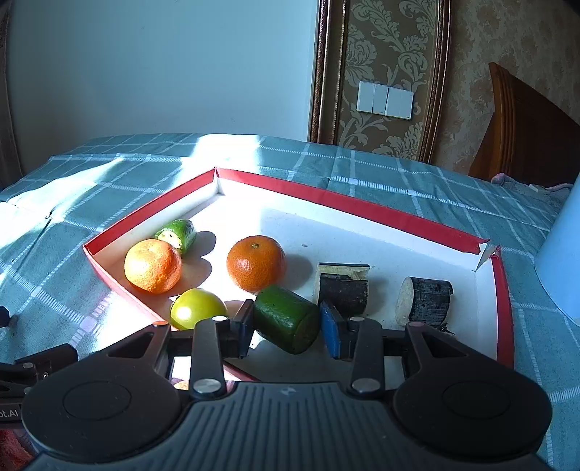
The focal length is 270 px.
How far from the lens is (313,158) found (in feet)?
1.502

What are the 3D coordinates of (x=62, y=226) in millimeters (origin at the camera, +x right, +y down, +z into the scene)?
(-285, -18, 256)

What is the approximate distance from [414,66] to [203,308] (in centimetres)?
82.8

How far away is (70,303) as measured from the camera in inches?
6.64

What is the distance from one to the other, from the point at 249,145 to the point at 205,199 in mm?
225

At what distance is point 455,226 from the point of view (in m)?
0.299

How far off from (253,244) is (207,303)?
5.5 centimetres

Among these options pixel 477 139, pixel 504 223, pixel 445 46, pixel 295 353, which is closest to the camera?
pixel 295 353

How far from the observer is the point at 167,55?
61.3cm

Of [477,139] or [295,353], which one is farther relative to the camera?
[477,139]

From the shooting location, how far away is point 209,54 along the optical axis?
622 millimetres

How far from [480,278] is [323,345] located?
0.166 metres

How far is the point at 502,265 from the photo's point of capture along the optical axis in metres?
0.180

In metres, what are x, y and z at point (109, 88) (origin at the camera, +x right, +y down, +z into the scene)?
(-0.589, -0.503, 0.650)

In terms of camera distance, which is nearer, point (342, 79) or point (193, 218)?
point (193, 218)

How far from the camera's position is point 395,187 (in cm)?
37.4

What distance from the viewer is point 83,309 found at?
0.551 ft

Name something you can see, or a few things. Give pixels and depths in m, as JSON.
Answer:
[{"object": "box", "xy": [326, 198], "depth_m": 0.269}, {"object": "green cylinder", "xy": [286, 319], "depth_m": 0.122}, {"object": "oranges", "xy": [256, 263], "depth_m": 0.180}, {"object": "lime", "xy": [198, 308], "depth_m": 0.146}]
